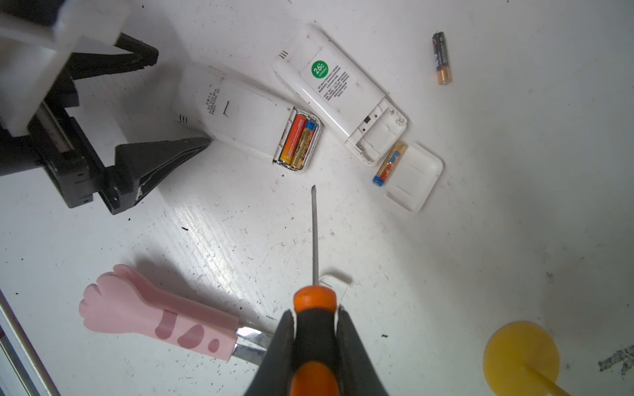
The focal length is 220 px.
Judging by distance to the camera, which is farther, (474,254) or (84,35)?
(474,254)

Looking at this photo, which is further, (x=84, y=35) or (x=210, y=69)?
(x=210, y=69)

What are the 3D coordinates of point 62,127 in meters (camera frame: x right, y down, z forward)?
(-0.165, -0.041, 0.145)

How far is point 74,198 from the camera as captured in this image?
0.479 ft

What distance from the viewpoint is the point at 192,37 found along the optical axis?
0.214 meters

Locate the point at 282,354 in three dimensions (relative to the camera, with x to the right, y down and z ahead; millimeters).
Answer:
(-10, 42, 62)

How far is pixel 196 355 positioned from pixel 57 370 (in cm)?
13.2

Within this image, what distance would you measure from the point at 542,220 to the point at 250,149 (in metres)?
0.289

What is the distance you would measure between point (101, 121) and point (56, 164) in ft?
0.402

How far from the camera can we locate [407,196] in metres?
0.212

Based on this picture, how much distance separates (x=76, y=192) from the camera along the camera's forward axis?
5.59 inches

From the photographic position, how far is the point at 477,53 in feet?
0.713

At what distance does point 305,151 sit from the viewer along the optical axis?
206 millimetres

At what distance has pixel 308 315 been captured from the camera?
0.085 metres

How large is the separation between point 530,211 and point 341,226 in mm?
186

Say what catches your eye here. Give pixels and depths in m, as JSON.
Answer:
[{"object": "screwdriver", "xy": [314, 298], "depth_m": 0.086}, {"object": "desk", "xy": [514, 172], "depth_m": 0.218}]

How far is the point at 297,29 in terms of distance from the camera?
215 millimetres
